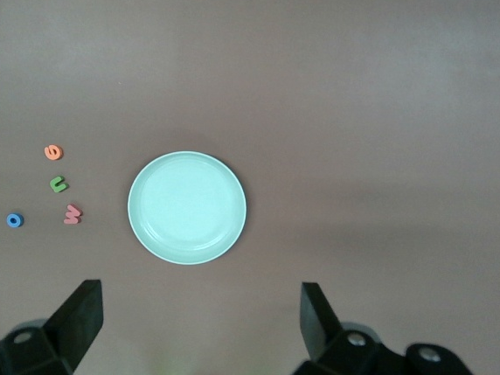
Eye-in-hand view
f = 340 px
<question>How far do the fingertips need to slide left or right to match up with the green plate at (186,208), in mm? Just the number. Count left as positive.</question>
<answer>55</answer>
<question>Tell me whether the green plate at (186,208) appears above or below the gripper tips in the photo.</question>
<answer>above</answer>
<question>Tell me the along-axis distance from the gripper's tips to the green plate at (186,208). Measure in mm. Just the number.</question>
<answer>420</answer>
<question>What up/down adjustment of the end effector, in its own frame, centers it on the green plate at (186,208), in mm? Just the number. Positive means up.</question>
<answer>-62</answer>
